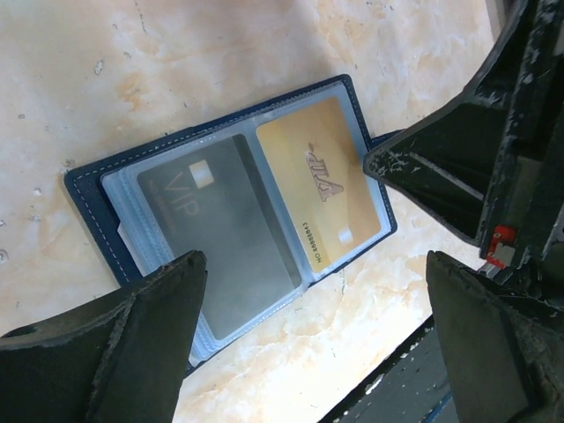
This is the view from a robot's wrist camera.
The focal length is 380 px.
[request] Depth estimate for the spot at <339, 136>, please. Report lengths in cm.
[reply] 21.3 cm.
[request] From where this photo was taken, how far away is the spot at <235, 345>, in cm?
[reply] 19.9 cm.
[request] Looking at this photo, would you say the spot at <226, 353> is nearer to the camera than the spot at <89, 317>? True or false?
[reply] False.
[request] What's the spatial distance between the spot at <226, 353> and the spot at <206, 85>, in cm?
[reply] 13.4 cm.
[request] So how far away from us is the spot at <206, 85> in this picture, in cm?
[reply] 18.6 cm.
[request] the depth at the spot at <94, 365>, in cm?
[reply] 7.9 cm.
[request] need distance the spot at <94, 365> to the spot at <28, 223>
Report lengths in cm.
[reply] 9.9 cm.
